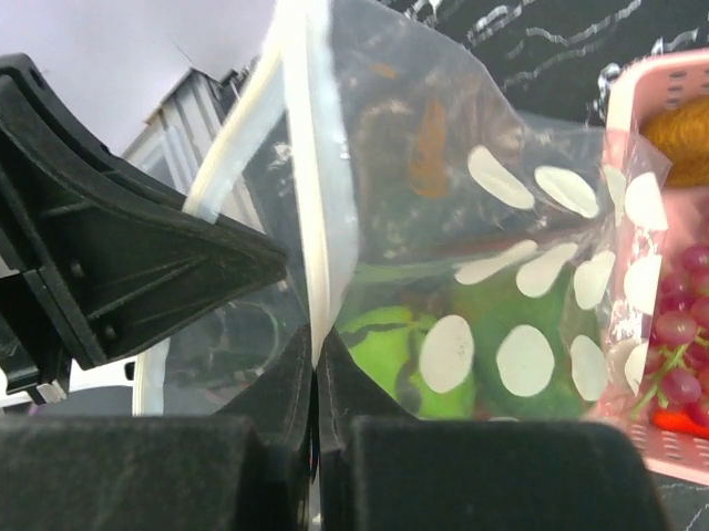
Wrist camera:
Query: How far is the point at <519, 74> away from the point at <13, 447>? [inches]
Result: Estimated: 16.0 inches.
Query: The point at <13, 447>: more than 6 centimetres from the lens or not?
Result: no
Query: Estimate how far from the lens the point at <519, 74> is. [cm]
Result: It's roughly 37.6 centimetres from the lens.
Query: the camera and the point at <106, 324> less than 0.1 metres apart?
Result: no
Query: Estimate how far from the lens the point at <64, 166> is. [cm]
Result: I'd estimate 13.5 centimetres.
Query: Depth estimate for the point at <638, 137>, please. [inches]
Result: 10.5 inches, roughly.
